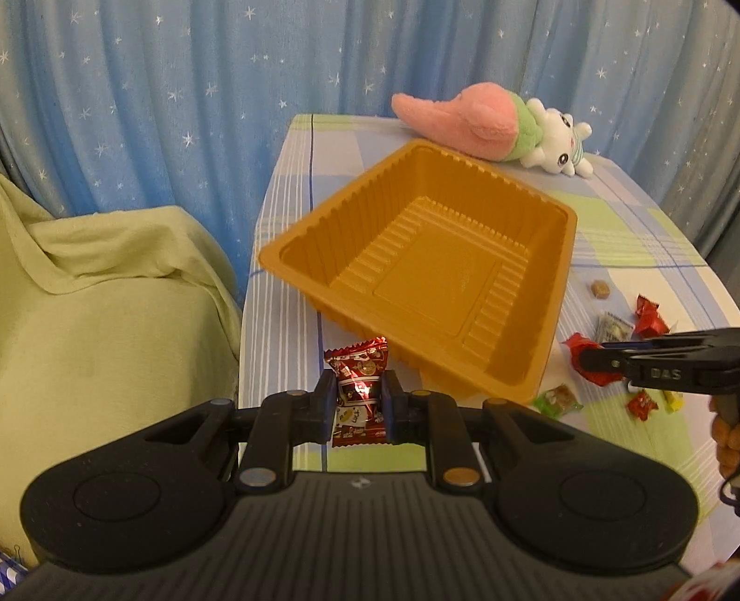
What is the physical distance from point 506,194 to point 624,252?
0.238 m

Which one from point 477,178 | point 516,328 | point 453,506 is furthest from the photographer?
point 477,178

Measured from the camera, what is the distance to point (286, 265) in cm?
25.8

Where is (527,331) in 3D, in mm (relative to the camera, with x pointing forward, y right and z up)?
(245, 120, -24)

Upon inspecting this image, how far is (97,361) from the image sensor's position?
0.562 m

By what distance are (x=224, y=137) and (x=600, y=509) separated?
0.830 metres

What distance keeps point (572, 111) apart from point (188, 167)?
943mm

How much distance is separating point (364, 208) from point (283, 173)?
0.582ft

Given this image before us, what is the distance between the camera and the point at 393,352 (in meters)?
0.263

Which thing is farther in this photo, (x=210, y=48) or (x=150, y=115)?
(x=150, y=115)

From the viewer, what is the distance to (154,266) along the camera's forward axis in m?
0.711

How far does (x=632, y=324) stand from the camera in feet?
0.967

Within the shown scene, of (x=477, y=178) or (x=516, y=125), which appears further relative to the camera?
(x=516, y=125)

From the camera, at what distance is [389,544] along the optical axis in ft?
0.146

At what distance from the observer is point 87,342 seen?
1.917 feet

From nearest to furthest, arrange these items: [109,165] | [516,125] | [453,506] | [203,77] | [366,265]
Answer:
[453,506] → [366,265] → [516,125] → [203,77] → [109,165]

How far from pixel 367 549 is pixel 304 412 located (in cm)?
5.9

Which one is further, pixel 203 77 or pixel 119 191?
pixel 119 191

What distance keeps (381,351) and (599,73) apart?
2.943 feet

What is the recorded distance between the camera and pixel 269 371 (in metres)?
0.253

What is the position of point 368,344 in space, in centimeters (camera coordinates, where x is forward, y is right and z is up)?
(16.2, -0.1, -2.1)

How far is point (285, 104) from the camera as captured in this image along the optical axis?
631 millimetres

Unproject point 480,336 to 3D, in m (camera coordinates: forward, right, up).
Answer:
(0.292, 0.097, -0.032)
